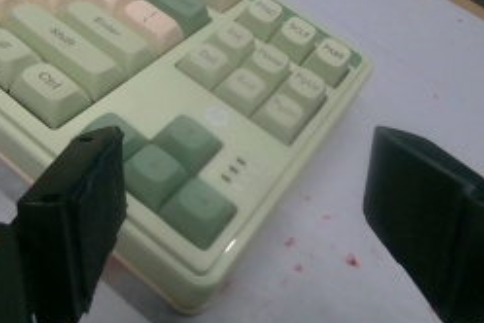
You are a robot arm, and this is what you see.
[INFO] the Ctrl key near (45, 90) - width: 2.2 centimetres.
